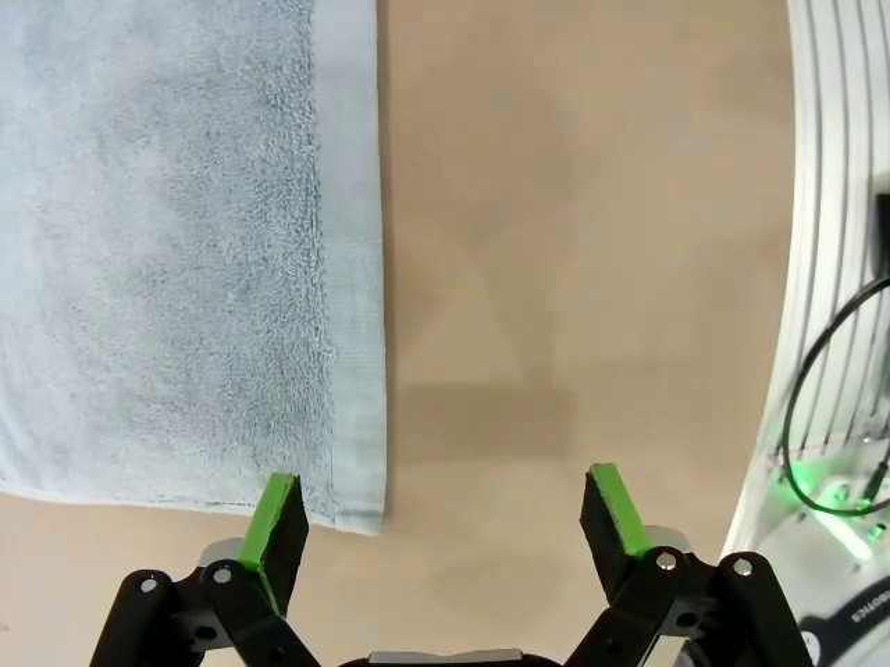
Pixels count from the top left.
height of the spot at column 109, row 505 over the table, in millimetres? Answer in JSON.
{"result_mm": 0}

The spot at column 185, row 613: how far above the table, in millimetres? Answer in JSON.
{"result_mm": 87}

